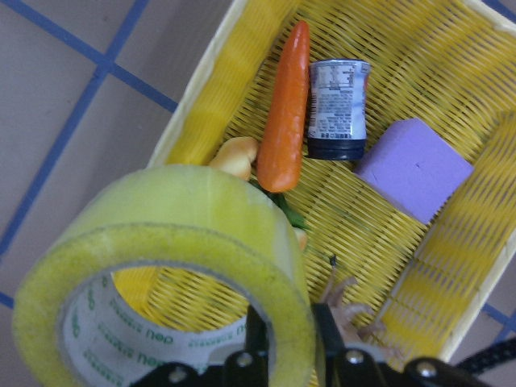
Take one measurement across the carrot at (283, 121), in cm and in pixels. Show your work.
True size: about 13.0 cm
Edges: (276, 192), (292, 31)
Apparent size = sqrt((292 - 276)^2 + (192 - 31)^2) = 162 px
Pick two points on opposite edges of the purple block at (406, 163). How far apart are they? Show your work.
True size: about 7.2 cm
Edges: (379, 139), (447, 198)
Apparent size = sqrt((447 - 379)^2 + (198 - 139)^2) = 90 px
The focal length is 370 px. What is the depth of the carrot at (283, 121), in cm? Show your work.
Depth = focal length * true size / apparent size = 370 * 13.0 / 162 = 29.7 cm
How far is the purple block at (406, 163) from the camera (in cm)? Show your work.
Depth = focal length * true size / apparent size = 370 * 7.2 / 90 = 29.6 cm
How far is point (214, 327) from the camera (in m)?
0.358
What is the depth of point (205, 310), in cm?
35.5
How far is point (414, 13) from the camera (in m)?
0.299
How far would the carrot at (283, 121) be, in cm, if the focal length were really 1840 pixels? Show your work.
Depth = focal length * true size / apparent size = 1840 * 13.0 / 162 = 147.7 cm
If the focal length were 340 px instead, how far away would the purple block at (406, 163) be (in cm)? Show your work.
Depth = focal length * true size / apparent size = 340 * 7.2 / 90 = 27.2 cm
